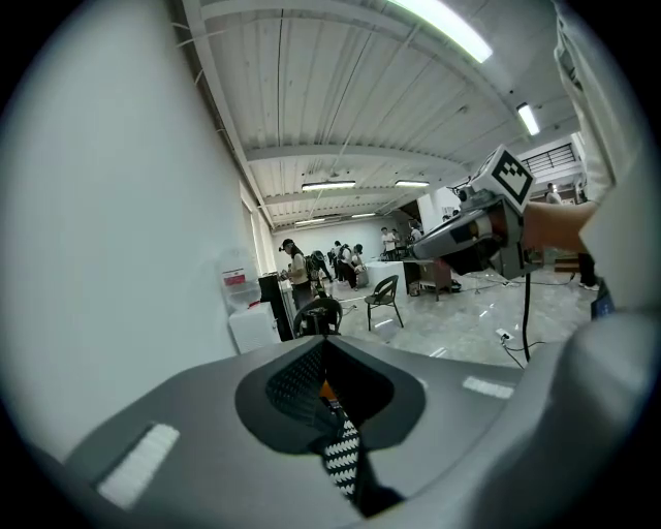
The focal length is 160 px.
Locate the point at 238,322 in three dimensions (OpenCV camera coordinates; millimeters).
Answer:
(-657, 438, 993)

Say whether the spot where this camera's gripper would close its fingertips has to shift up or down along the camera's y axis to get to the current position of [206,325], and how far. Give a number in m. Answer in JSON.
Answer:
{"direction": "down", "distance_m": 0.324}

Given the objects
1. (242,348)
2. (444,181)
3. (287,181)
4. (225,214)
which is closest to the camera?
(242,348)

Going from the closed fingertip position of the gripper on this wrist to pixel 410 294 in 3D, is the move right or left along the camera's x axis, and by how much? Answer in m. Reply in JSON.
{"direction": "right", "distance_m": 1.770}

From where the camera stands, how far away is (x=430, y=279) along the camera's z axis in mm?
2853

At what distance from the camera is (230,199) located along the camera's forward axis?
175.8cm

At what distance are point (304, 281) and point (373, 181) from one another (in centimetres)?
345.7

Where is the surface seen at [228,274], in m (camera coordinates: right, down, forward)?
(-0.725, 0.086, 1.014)

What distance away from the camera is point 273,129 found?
5.689 feet

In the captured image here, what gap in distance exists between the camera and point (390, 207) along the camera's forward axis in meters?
4.574

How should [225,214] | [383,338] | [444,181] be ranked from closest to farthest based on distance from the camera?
[225,214], [383,338], [444,181]

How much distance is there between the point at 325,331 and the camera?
146.6cm

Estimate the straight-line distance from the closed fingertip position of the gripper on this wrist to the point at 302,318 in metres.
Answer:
1.509

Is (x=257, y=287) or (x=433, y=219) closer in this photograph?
(x=257, y=287)

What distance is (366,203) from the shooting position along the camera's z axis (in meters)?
4.450

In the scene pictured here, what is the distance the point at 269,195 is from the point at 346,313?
3.444 meters

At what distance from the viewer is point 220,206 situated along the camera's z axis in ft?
4.480

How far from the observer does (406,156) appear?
2755 mm

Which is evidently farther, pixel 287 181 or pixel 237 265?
pixel 287 181

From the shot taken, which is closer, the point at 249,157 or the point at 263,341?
the point at 263,341

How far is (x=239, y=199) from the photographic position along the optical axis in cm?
217.8

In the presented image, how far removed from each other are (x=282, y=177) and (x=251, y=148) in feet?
3.608

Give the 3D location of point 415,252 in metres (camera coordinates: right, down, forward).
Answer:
(0.113, -0.013, 0.188)

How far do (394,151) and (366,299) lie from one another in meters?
2.970

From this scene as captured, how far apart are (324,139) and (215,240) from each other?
2.308 meters

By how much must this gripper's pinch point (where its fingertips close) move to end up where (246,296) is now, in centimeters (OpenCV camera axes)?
(-61.4, 19.3, 94.1)

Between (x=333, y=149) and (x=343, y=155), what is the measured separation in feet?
0.705
